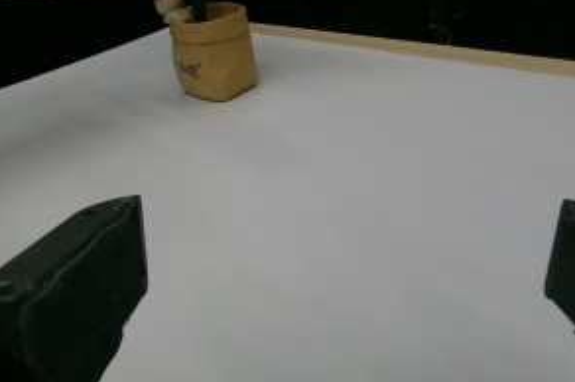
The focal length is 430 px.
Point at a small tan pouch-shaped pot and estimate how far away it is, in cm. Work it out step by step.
Location: (215, 63)
Edges: (206, 19), (220, 98)
Size in pixels = √((220 − 206)² + (98 − 19)²) = 80 px
True size ≈ 7.4 cm
Depth = focal length × true size ÷ size in pixels = 430 × 7.4 ÷ 80 = 39.8 cm
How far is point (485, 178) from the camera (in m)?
0.27
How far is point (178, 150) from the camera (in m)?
0.35
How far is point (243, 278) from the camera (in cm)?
22.8
